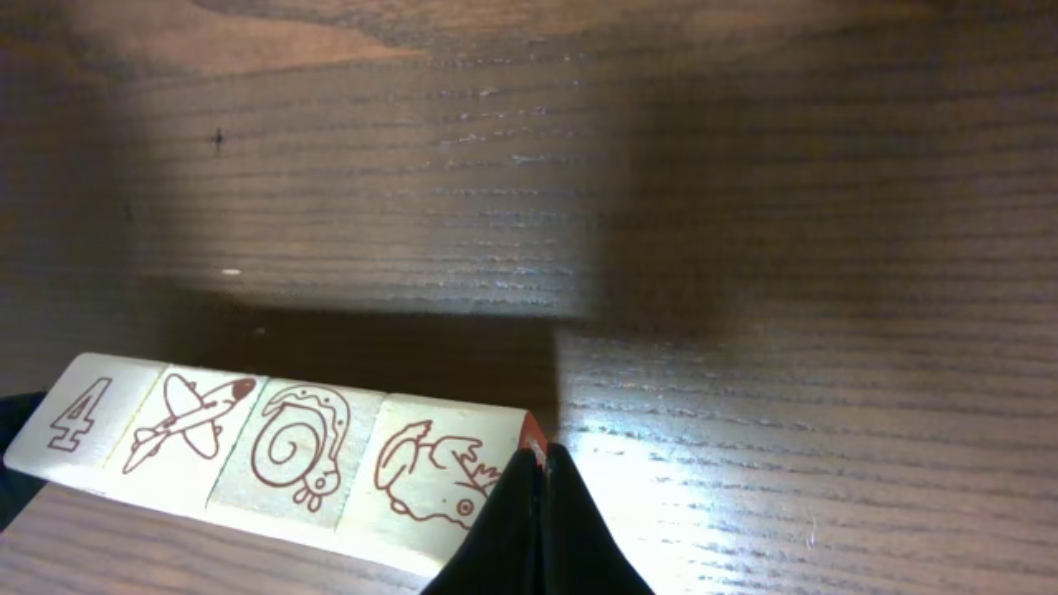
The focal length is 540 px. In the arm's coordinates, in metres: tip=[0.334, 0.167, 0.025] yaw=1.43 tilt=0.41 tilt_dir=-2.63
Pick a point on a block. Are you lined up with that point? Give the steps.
Block: at (60, 448)
Where the gripper would land: (560, 428)
Error right in the image ≈ -0.107 m
Error up in the image ≈ -0.003 m
Image right, in the arm's axes = (cos(yaw), sin(yaw)) = (cos(1.43), sin(1.43)) = (0.140, 0.990)
Image up, in the arm's axes = (-sin(yaw), cos(yaw)) = (-0.990, 0.140)
Move = error right * image right + error up * image up = -0.107 * (0.140, 0.990) + (-0.003) * (-0.990, 0.140) = (-0.012, -0.106) m
Goal = tip + move = (0.334, 0.167) + (-0.012, -0.106) = (0.322, 0.061) m
Length of the move = sqrt((-0.012)^2 + (-0.106)^2) = 0.107 m
Lined up (within 0.02 m)? 0.107 >= 0.02, so no
